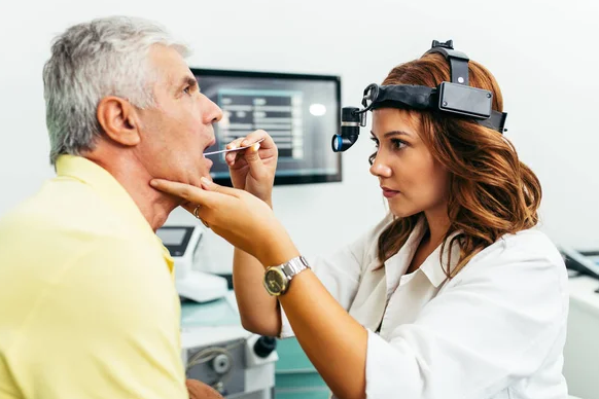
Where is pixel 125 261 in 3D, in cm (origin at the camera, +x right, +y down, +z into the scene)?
(-25, 9, 72)

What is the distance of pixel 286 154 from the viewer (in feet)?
6.47

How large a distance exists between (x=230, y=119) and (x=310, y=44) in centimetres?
49

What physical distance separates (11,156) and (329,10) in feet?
4.31

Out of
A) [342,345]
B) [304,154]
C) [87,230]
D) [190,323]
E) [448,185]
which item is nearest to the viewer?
[87,230]

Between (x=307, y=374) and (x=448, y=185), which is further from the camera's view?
(x=307, y=374)

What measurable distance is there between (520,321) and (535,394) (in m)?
0.20

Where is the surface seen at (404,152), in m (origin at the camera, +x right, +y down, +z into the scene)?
(0.24, -0.11, 1.16)

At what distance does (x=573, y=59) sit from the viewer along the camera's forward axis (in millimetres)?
2381

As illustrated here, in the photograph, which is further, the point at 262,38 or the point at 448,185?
the point at 262,38

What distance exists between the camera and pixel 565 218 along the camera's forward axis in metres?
2.46

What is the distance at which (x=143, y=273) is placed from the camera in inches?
28.6

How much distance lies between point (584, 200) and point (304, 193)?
4.52 ft

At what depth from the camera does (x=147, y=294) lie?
710 millimetres

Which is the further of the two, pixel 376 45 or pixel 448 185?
pixel 376 45

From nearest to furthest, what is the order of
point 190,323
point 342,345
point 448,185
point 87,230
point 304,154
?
point 87,230 < point 342,345 < point 448,185 < point 190,323 < point 304,154

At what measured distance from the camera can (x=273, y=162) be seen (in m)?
1.33

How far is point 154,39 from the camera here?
0.96 m

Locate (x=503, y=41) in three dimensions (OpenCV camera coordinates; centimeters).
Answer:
(91, -71, 230)

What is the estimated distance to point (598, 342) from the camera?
1819mm

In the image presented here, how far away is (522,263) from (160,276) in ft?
2.29

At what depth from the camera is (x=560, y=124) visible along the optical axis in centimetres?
240

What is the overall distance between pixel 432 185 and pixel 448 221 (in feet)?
0.47
